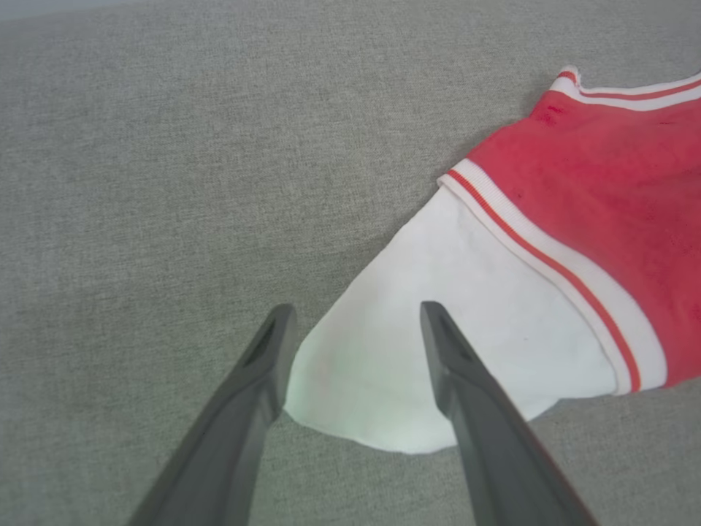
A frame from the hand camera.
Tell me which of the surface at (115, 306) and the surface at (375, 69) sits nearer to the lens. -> surface at (115, 306)
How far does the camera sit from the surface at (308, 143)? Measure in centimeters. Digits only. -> 19.4
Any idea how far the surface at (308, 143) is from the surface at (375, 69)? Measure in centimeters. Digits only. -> 6.6
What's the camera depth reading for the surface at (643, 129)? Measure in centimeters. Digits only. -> 20.6
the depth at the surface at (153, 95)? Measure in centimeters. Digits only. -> 19.7
